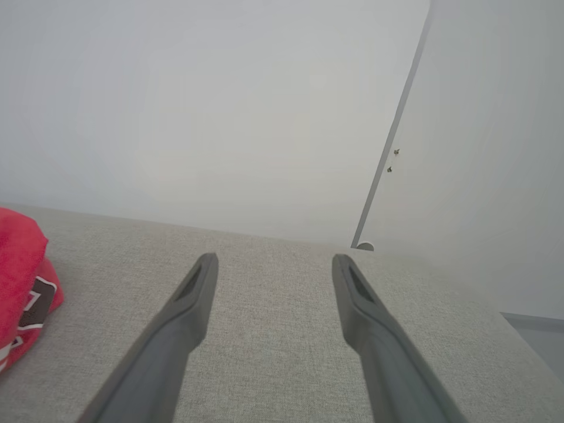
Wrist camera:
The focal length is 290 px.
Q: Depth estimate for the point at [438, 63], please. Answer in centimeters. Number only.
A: 52.4
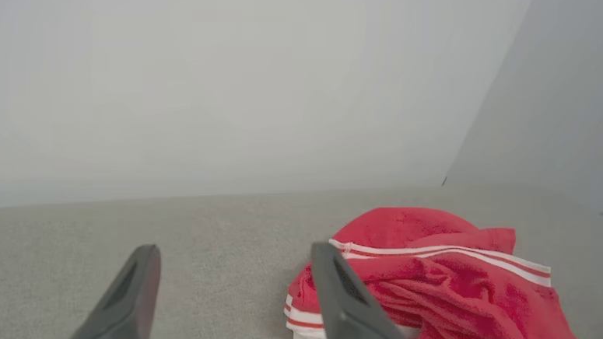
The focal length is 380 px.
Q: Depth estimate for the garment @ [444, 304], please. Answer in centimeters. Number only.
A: 26.0
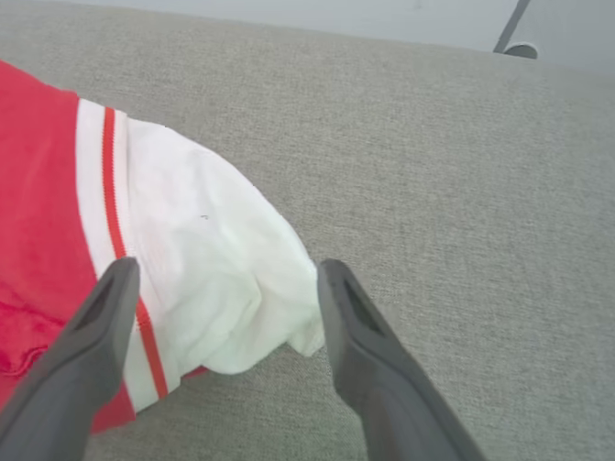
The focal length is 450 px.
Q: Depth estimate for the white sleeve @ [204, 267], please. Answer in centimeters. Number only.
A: 13.6
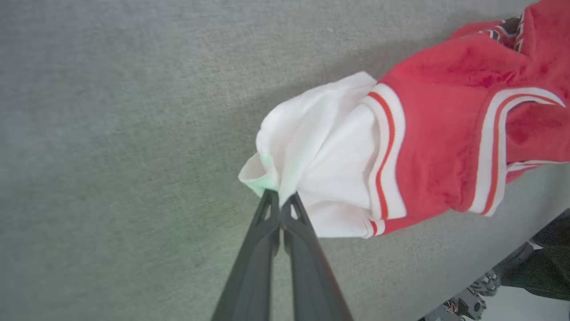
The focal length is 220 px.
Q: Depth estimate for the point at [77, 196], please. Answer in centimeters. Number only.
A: 12.5
